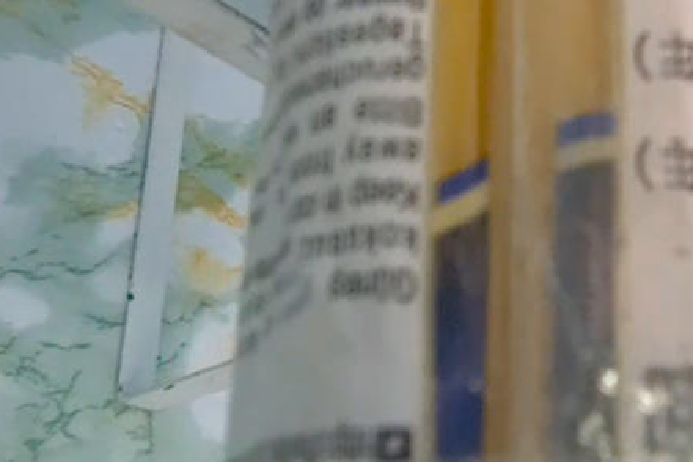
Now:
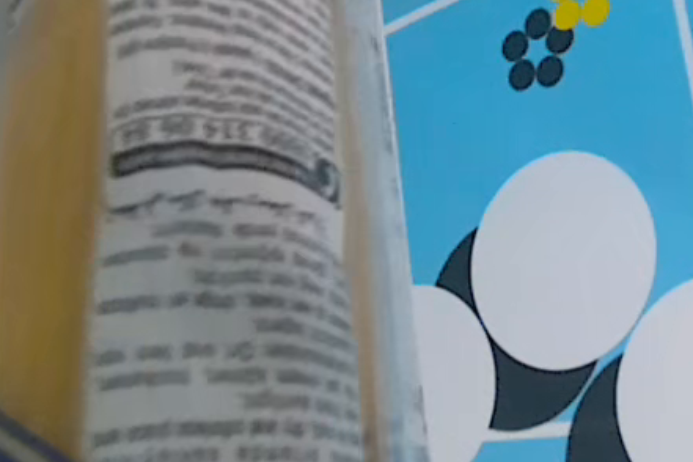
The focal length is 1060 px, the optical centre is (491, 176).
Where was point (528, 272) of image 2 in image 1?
hidden
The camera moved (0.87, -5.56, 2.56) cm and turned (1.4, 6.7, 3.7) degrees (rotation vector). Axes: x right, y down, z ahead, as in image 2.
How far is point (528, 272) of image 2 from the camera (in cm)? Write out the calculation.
Match in image 1: hidden, so can't triangulate
Depth ≈ 40.0 cm
